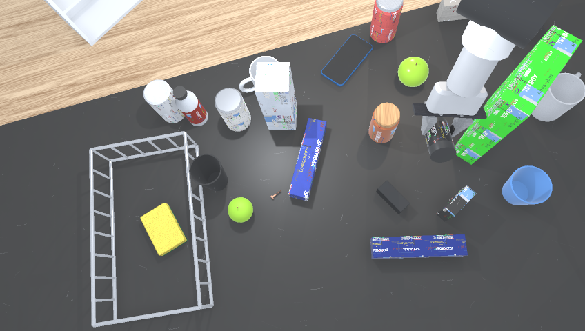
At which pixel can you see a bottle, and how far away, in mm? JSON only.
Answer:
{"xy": [190, 106], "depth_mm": 963}

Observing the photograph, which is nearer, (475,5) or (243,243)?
(475,5)

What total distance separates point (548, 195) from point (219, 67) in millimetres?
846

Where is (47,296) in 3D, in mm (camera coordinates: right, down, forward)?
(-582, 313, 972)

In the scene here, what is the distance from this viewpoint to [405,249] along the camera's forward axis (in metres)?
0.90

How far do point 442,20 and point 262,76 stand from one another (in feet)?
1.82

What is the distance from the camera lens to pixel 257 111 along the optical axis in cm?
106.3

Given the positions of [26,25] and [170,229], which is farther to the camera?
[26,25]

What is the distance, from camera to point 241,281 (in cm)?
94.6

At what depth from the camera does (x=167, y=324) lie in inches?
36.70

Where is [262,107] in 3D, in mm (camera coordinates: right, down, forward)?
(-67, -130, 914)

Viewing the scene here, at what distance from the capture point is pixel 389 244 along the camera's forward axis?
0.90 metres

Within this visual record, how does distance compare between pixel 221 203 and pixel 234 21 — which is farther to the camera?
pixel 234 21

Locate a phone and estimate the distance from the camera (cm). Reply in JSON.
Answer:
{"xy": [346, 60], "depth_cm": 107.4}

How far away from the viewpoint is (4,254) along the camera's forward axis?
1.01 meters

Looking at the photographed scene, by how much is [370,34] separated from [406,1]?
1249 mm

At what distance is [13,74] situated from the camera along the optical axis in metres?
2.23

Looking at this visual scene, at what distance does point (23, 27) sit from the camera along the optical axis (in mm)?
2308

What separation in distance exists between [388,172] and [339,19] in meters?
1.41

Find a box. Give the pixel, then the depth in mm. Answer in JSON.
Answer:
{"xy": [308, 159], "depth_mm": 974}

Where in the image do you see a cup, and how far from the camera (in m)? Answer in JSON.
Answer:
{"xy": [528, 186], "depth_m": 0.943}
